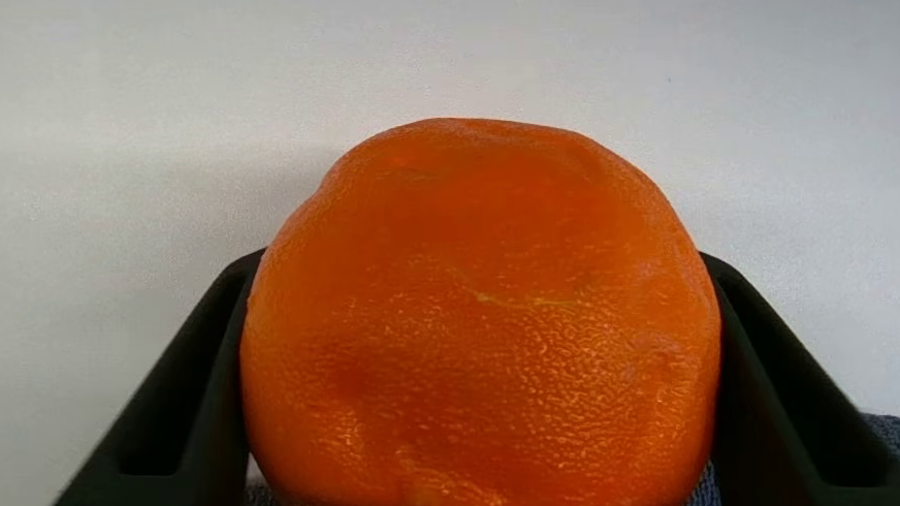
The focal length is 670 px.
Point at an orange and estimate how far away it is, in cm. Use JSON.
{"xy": [478, 360], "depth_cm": 7.7}
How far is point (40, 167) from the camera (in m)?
0.153
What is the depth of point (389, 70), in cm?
16.1
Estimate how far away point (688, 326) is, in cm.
8.6
